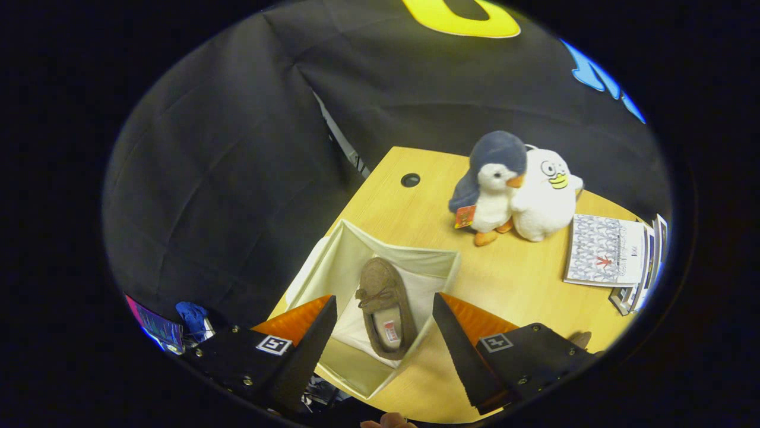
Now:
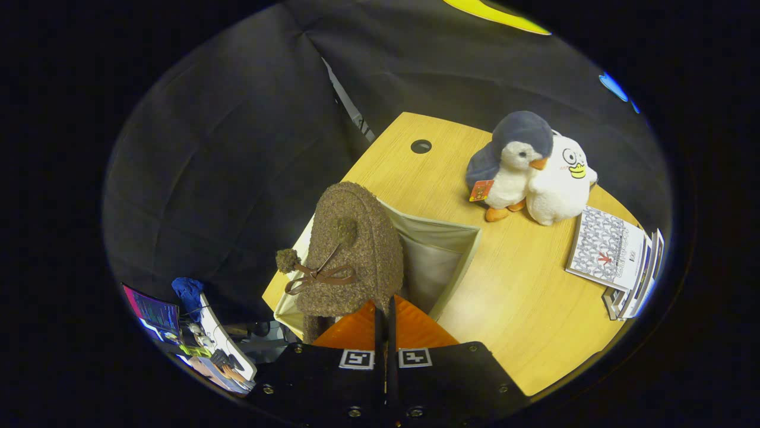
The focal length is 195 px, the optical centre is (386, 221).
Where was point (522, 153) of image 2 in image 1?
[497, 174]
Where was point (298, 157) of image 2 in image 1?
[297, 195]
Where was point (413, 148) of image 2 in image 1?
[403, 183]
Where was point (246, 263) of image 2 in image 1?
[249, 296]
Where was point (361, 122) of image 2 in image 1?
[357, 159]
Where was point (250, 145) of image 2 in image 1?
[251, 181]
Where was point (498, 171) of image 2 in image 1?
[479, 195]
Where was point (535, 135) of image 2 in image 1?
[507, 154]
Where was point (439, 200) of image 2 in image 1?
[429, 230]
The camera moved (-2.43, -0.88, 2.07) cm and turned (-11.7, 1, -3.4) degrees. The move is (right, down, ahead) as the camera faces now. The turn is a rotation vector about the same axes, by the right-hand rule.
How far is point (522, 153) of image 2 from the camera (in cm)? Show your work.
Same point in image 1: (497, 174)
Lens distortion: too large to triangulate
Depth ~ 19.5 cm
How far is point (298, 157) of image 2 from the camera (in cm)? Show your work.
Same point in image 1: (297, 195)
Lens distortion: too large to triangulate
Depth ~ 68.9 cm
